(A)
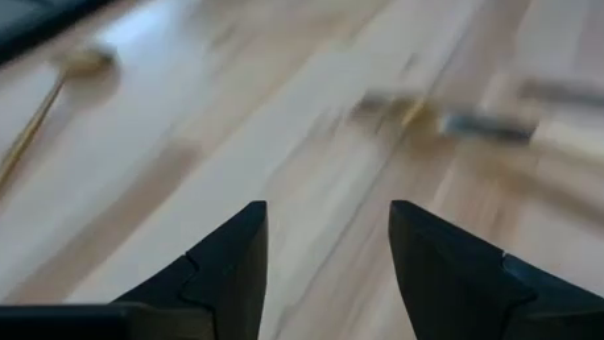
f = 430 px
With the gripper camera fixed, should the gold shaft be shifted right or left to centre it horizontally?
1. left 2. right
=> 2. right
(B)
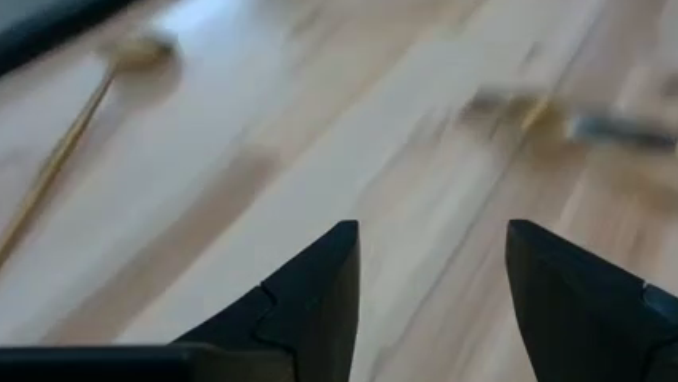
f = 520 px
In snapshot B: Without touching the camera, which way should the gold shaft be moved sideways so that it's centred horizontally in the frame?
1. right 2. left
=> 1. right
